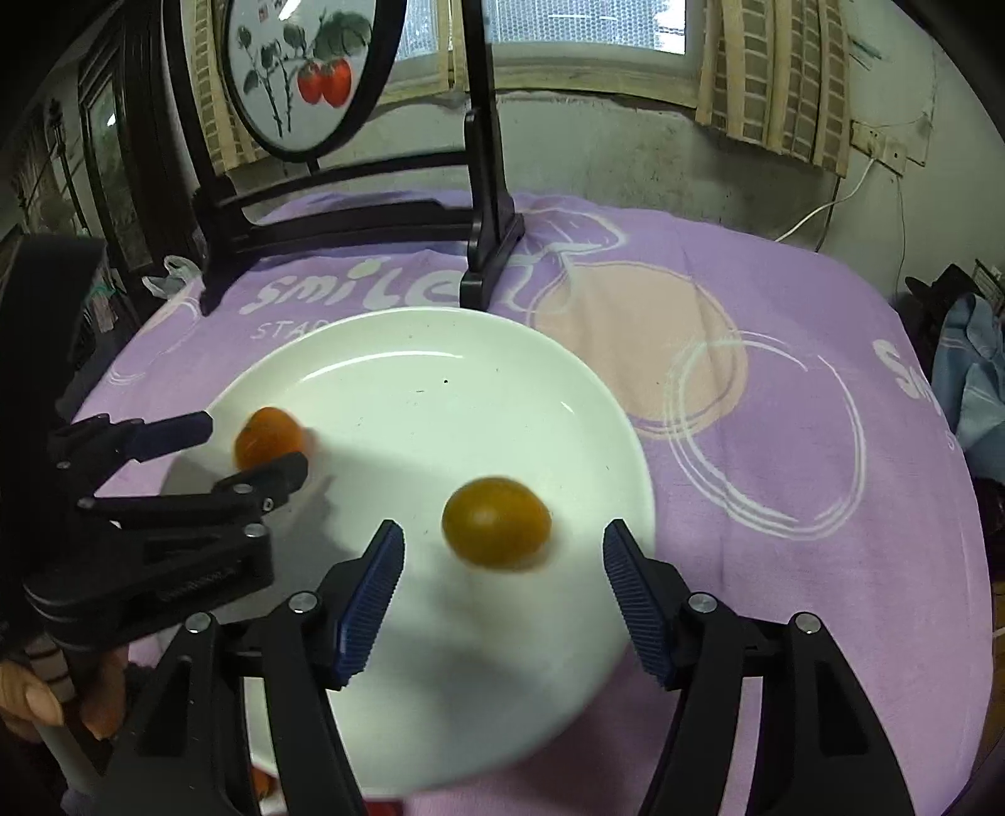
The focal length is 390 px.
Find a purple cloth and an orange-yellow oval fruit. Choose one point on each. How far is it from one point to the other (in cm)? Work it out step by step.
Purple cloth: at (808, 466), depth ≈ 16.9 cm
Orange-yellow oval fruit: at (497, 525), depth ≈ 13.9 cm
Difference in the image plane ≈ 17.5 cm
Depth difference = 16.9 − 13.9 = 3.0 cm
Distance = √(difference in the image plane² + depth difference²) = √(17.5² + 3.0²) = 17.8 cm
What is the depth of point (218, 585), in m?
0.084
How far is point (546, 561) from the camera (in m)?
0.157
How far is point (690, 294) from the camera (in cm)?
25.5
